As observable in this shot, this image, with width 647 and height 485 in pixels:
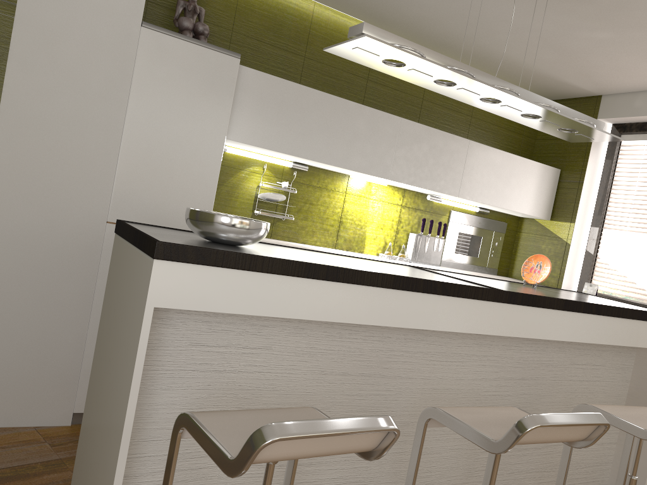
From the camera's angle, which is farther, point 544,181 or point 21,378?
point 544,181

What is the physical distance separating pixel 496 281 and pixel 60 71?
2.43 metres

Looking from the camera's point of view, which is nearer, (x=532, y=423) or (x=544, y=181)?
(x=532, y=423)

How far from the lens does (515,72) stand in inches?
170

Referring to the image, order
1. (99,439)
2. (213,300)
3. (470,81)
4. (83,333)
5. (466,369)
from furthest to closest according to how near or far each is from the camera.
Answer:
1. (83,333)
2. (466,369)
3. (470,81)
4. (99,439)
5. (213,300)

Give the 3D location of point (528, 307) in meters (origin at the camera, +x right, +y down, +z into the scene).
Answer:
(0.90, 0.29, 2.47)

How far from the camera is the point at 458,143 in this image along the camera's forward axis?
13.4ft

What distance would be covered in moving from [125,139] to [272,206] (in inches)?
47.0

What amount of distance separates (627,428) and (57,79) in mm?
2882

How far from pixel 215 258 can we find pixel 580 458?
2580mm

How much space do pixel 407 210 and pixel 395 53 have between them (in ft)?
7.26

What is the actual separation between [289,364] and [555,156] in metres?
3.56

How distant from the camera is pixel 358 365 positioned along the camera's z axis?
2.31 meters

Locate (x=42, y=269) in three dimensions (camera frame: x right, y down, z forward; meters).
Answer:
(-1.36, 0.13, 2.71)

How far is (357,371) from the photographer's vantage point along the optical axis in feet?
7.57

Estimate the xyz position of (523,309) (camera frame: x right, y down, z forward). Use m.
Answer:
(0.88, 0.29, 2.45)

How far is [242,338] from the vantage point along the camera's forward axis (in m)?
2.03

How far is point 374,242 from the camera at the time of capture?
4240mm

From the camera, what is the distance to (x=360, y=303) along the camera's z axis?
6.62 ft

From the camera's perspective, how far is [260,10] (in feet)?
11.7

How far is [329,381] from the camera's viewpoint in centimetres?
224

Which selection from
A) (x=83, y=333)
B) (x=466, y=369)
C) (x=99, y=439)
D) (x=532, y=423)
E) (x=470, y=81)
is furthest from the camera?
(x=83, y=333)

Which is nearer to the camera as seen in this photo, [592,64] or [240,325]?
[240,325]
